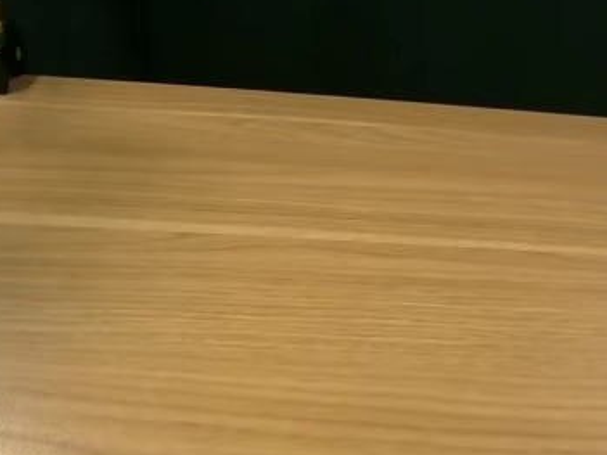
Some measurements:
[INFO] the surface at column 234, row 365 compared to the surface at column 493, row 25, nearer: the surface at column 234, row 365
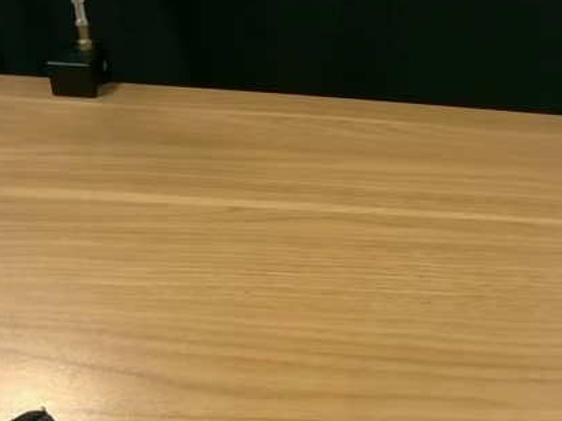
[INFO] the surface at column 320, row 418 compared to the surface at column 235, row 43, nearer: the surface at column 320, row 418
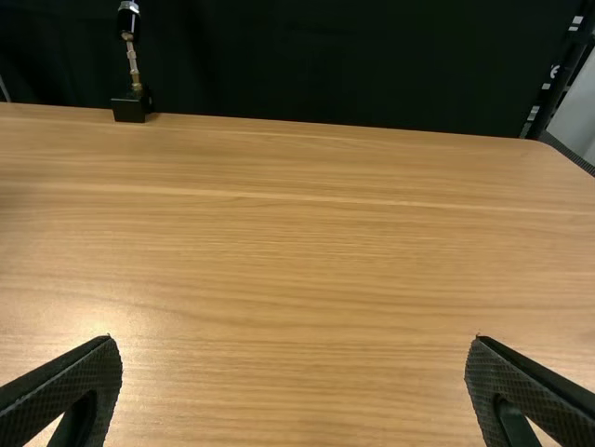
[INFO] the surface at column 406, row 413 compared to the surface at column 96, row 297, nearer: the surface at column 406, row 413
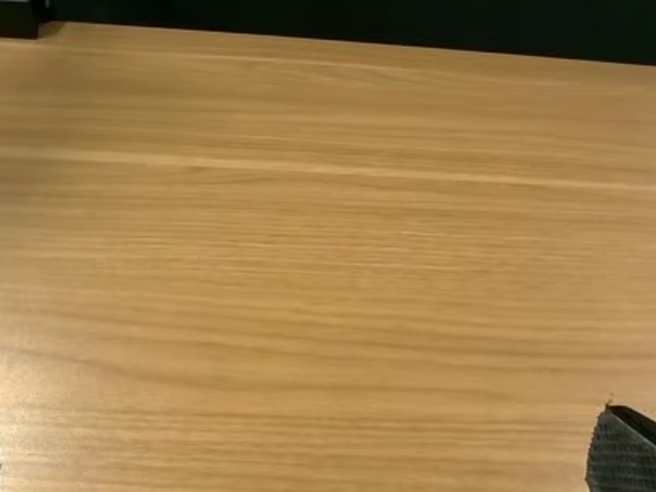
[INFO] the surface at column 407, row 99 compared to the surface at column 335, row 256, nearer: the surface at column 335, row 256
